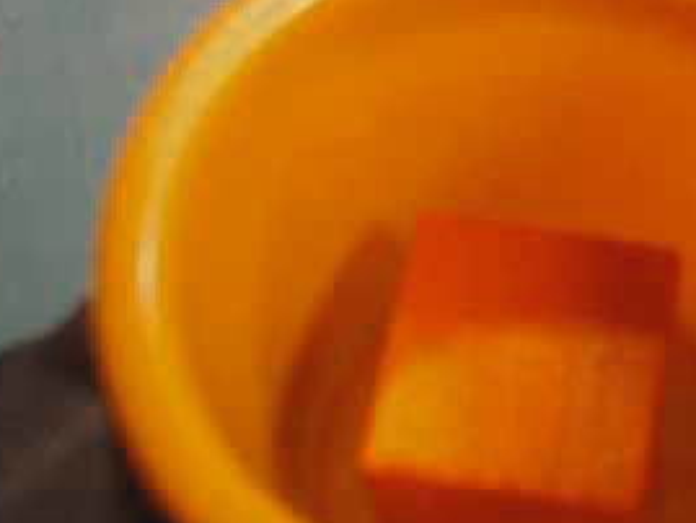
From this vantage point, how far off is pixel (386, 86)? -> 13.5 centimetres
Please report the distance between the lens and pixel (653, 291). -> 13.0 centimetres
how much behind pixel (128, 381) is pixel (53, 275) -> 16.0 centimetres
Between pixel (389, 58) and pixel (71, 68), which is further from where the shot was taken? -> pixel (71, 68)
